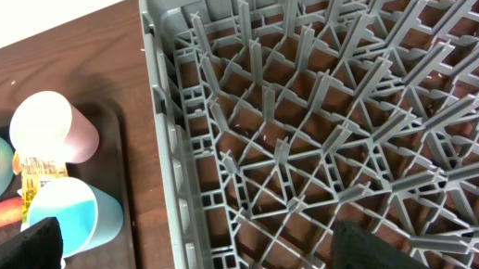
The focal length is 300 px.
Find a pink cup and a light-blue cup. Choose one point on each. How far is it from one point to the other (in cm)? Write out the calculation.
Pink cup: at (50, 124), depth ≈ 36.9 cm
Light-blue cup: at (87, 211), depth ≈ 35.9 cm
Difference in the image plane ≈ 11.5 cm
Depth difference = 36.9 - 35.9 = 1.0 cm
Straight-line distance = √(difference in the image plane² + depth difference²) = √(11.5² + 1.0²) = 11.5 cm
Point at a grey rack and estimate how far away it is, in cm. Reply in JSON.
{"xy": [308, 127], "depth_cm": 34.3}
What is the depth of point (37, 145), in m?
0.342
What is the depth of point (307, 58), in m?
0.335
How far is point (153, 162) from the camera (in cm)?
38.1
